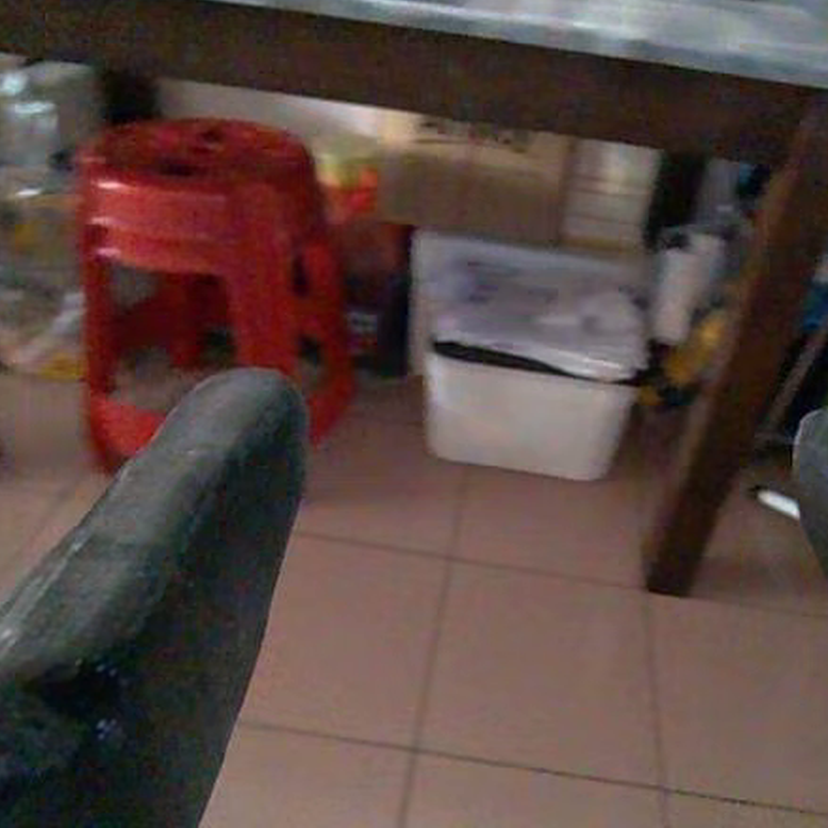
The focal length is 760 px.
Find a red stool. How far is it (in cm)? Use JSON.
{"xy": [202, 204], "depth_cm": 90.2}
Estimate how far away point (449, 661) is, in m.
0.954
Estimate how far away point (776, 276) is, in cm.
77.4
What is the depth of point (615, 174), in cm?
122.6
